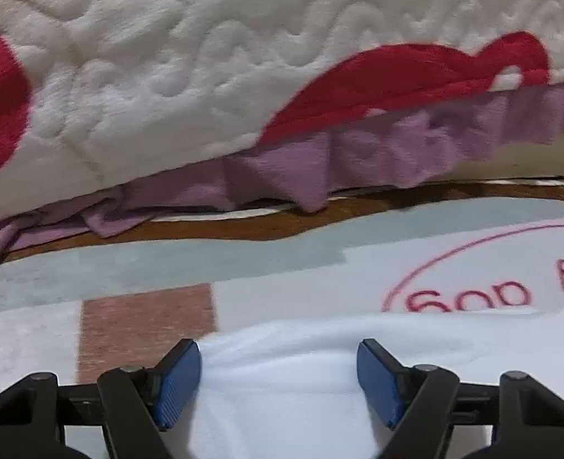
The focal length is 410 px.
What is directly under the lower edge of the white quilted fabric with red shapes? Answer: A purple ruffle
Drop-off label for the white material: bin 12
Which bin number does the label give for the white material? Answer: The label gives bin 12 for the white material.
Which one is more in the foreground, the checked mat at column 145, row 322 or pixel column 84, row 5? Answer: pixel column 84, row 5
Depth reading at pixel column 305, row 455 in mm? Answer: approx. 146 mm
Could you estimate how far pixel column 250, row 31 is from the camera in mm? Answer: approx. 177 mm
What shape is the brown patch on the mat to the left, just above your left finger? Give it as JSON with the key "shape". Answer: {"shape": "rectangle"}
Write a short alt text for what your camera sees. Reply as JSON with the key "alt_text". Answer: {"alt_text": "Two gripper fingers by a piece of white material, with a patterned mat and ruffled bedding beyond"}
